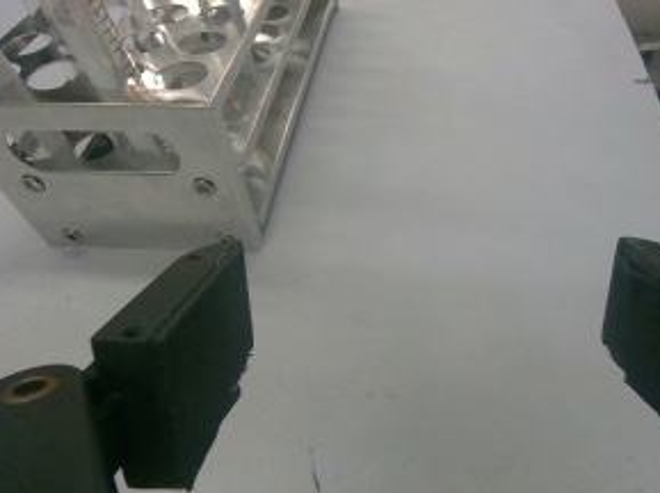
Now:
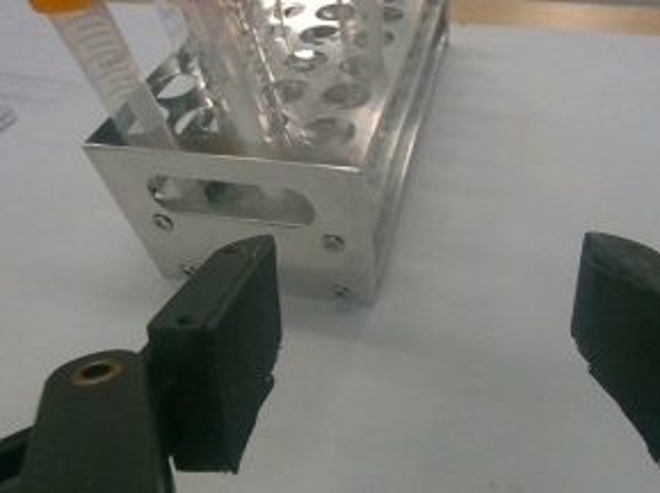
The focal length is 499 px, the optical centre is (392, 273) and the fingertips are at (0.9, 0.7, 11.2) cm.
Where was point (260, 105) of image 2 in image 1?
[110, 53]
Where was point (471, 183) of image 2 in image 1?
[357, 134]
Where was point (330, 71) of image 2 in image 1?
[188, 22]
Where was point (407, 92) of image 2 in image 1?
[282, 47]
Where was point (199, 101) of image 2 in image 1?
[53, 56]
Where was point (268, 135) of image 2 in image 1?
[119, 80]
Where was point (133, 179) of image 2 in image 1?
out of view
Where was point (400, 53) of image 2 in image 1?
[258, 1]
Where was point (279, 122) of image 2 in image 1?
[131, 67]
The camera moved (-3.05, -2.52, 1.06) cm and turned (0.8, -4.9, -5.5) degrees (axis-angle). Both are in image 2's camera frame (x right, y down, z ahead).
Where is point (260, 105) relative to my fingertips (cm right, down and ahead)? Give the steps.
In image 1: (110, 53)
Lens distortion: small
Without the rotation = (110, 53) rotated by (-0.8, 4.9, 5.5) degrees = (186, 47)
Parallax in x = 186 − 260 = -74 px
Pixels from centre = 186 − 392 = -206 px
Depth = (focal length × move right − pixels from centre × move ahead) / parallax = (499 × (-3.05) − (-206) × 1.06) / (-74) = (-1521.95 − (-218.36)) / (-74) = -1303.59 / (-74) = 17.6 cm
Right of the camera = (x − centre x) × depth / focal length = (260 − 392) × 17.6 / 499 = -4.7 cm
Down from the camera = (y − centre y) × depth / focal length = (105 − 273) × 17.6 / 499 = -5.9 cm
From the fingertips = (right, down, depth) − fingertips = (-4.7, -5.9, 17.6) − (0.9, 0.7, 11.2) = (-5.6, -6.6, 6.4) cm
Would the fingertips close on that exact spot? no
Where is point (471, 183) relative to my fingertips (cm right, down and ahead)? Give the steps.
In image 1: (357, 134)
Lens distortion: small
Without the rotation = (357, 134) rotated by (-0.8, 4.9, 5.5) degrees = (413, 141)
Parallax in x = 413 − 471 = -58 px
Pixels from centre = 413 − 392 = 21 px
Depth = (focal length × move right − pixels from centre × move ahead) / parallax = (499 × (-3.05) − 21 × 1.06) / (-58) = (-1521.95 − 22.26) / (-58) = -1544.21 / (-58) = 26.6 cm
Right of the camera = (x − centre x) × depth / focal length = (471 − 392) × 26.6 / 499 = 4.2 cm
Down from the camera = (y − centre y) × depth / focal length = (183 − 273) × 26.6 / 499 = -4.8 cm
From the fingertips = (right, down, depth) − fingertips = (4.2, -4.8, 26.6) − (0.9, 0.7, 11.2) = (3.3, -5.5, 15.4) cm
Would the fingertips close on that exact spot? no
